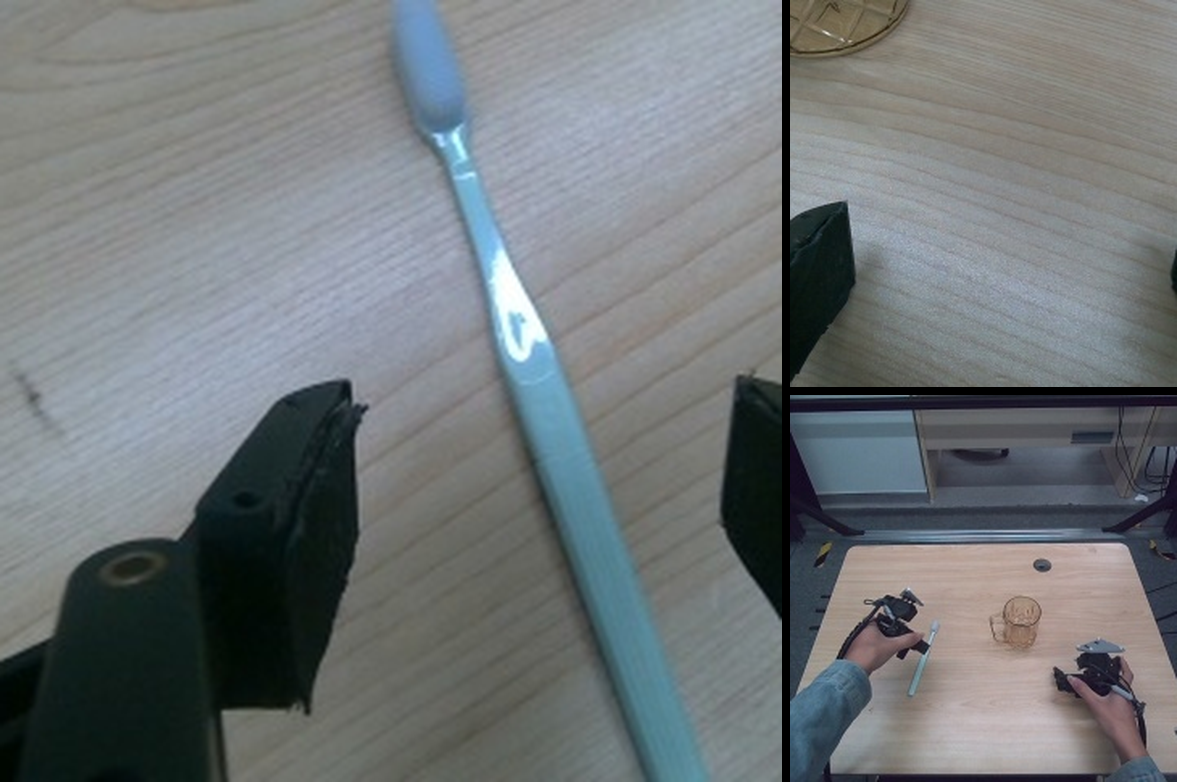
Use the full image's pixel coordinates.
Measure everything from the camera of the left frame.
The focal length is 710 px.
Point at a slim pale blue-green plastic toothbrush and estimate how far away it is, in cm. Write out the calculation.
Pixel: (546, 405)
Edges: (514, 403), (569, 384)
Span in the image = √((569 - 514)² + (403 - 384)²) = 58 px
True span ≈ 1.3 cm
Distance from the camera = focal length · true span / span in the image = 710 · 1.3 / 58 = 15.9 cm
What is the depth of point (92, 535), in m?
0.155
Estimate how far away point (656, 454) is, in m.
0.162
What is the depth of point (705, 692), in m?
0.161
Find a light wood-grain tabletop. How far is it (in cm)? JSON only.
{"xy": [105, 196], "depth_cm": 15.6}
